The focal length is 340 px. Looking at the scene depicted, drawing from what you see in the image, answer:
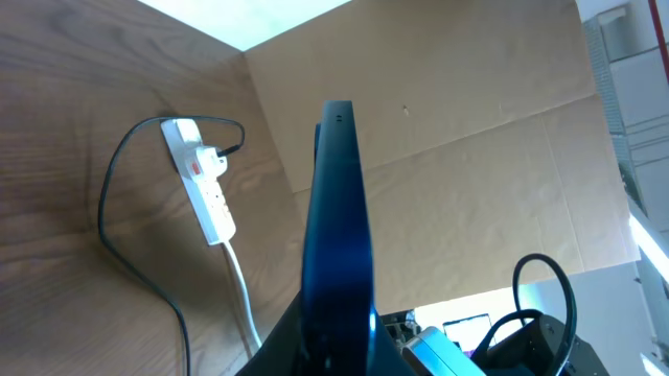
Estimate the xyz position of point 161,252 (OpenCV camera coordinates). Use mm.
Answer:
(-231, 84, 445)

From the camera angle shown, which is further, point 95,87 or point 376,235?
point 376,235

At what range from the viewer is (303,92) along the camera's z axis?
2.996 ft

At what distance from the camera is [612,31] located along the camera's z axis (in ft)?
9.462

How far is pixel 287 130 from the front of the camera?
944mm

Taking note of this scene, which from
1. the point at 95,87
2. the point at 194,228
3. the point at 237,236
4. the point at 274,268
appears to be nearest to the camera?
the point at 95,87

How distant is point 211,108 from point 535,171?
76.1cm

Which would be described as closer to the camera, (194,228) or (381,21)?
(194,228)

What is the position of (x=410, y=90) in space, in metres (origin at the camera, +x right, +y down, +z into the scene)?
(0.184, -0.246, 0.851)

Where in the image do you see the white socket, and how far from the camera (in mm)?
(207,193), 535 mm

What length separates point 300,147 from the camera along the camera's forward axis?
946 millimetres

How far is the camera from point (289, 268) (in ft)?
2.629

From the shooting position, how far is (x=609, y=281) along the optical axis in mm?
2973

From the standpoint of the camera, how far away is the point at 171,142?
0.513m

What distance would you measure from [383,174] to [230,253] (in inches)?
18.74

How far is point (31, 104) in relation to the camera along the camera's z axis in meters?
0.341

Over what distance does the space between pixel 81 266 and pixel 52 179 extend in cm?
9.3

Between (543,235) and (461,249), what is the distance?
19.9 cm
